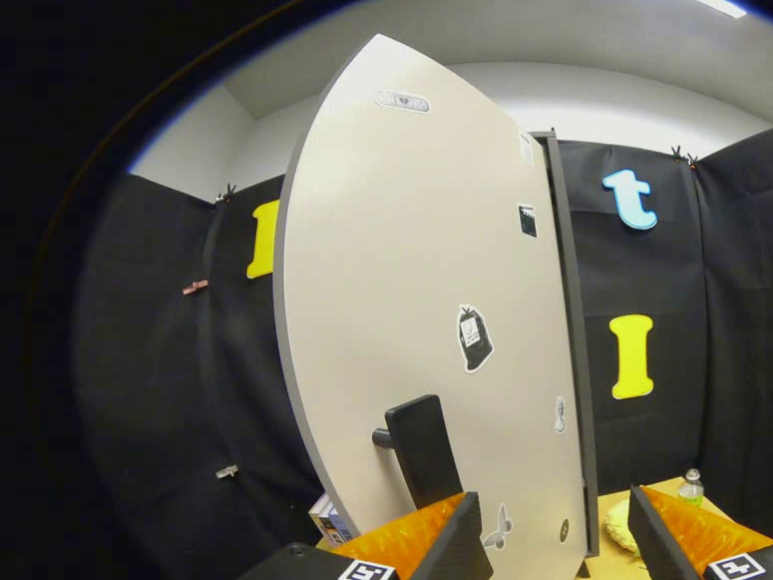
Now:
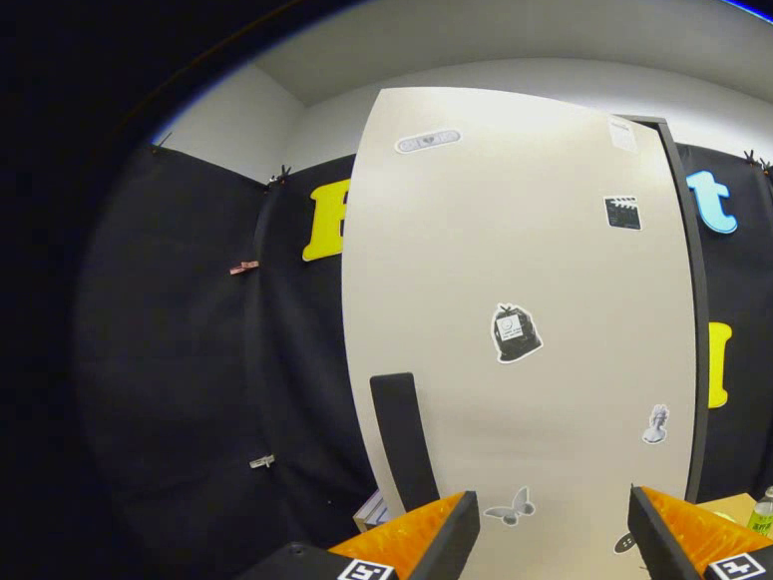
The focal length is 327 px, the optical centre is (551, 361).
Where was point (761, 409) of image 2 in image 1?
[692, 396]
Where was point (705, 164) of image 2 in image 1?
[628, 162]
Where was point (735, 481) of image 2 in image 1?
[668, 467]
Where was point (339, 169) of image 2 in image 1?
[278, 186]
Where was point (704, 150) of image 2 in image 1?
[629, 148]
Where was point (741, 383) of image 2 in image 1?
[668, 372]
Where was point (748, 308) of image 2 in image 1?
[671, 300]
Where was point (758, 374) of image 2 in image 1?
[686, 363]
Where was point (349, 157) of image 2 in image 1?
[288, 174]
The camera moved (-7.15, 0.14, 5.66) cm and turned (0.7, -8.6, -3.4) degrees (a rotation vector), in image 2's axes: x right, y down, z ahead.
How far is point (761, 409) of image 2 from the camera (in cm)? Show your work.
In image 1: (692, 396)
Lens distortion: too large to triangulate
Depth by eye ≈ 91.0 cm
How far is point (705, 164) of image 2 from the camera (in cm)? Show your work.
In image 1: (628, 162)
Lens distortion: too large to triangulate
Depth by eye ≈ 79.9 cm
